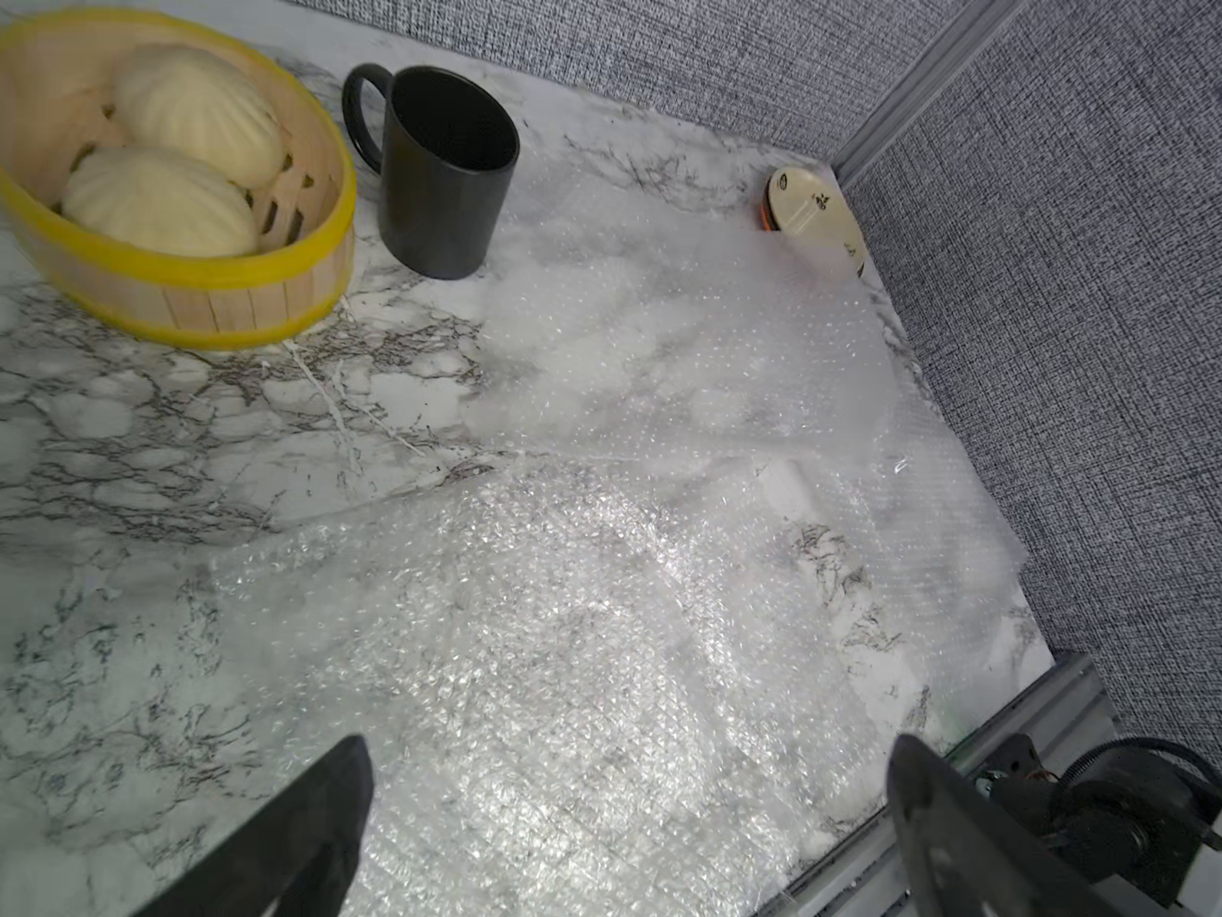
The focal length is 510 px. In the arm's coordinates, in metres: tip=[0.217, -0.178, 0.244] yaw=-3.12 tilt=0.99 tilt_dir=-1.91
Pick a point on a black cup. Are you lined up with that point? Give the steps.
Black cup: pixel (435, 110)
Spot straight below the gripper: (413, 735)
Error right in the image ≈ -0.055 m (as if seen from straight overhead; perspective puts the point's pixel right of the landing spot)
Error up in the image ≈ 0.362 m
Image right, in the arm's axes = (cos(yaw), sin(yaw)) = (cos(-3.12), sin(-3.12)) = (-1.000, -0.022)
Image up, in the arm's axes = (-sin(yaw), cos(yaw)) = (0.022, -1.000)
Move = error right × image right + error up × image up = -0.055 × (-1.000, -0.022) + 0.362 × (0.022, -1.000) = (0.063, -0.361) m
Target = tip + move = (0.217, -0.178) + (0.063, -0.361) = (0.280, -0.539) m
Length of the move = √(0.063² + (-0.361)²) = 0.366 m
Lined up (within 0.02 m)? 0.366 ≥ 0.02, so no
